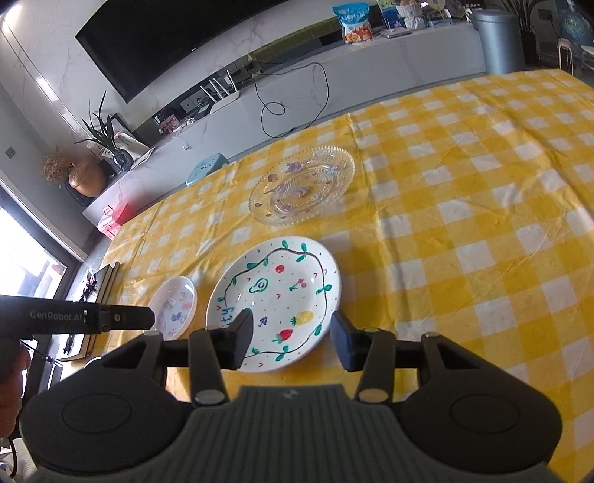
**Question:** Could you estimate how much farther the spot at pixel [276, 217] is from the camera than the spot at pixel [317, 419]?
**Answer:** 0.289m.

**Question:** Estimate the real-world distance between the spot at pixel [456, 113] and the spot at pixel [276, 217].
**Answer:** 0.303m.

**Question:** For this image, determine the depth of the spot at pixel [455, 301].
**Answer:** 0.187m.

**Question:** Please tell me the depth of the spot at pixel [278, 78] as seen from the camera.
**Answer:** 1.252m.

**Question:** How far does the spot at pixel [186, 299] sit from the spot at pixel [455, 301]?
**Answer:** 0.297m.

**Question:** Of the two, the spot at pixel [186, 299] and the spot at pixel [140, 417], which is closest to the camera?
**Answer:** The spot at pixel [140, 417].

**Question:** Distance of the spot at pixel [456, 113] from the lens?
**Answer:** 0.317m.

